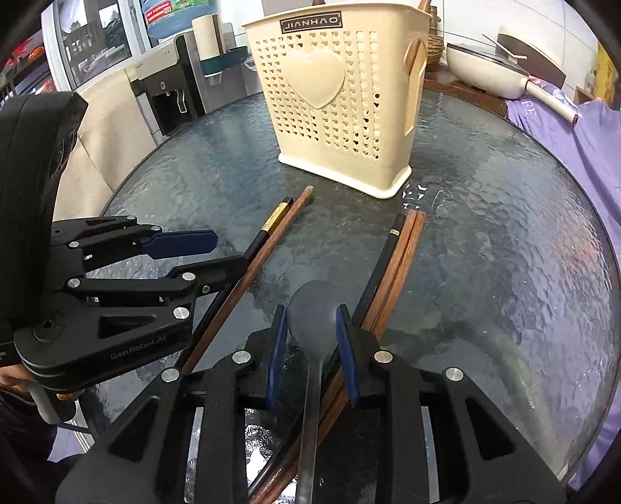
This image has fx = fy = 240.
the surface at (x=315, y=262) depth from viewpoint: 165 millimeters
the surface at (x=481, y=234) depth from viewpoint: 161 millimeters
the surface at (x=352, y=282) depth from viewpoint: 153 millimeters
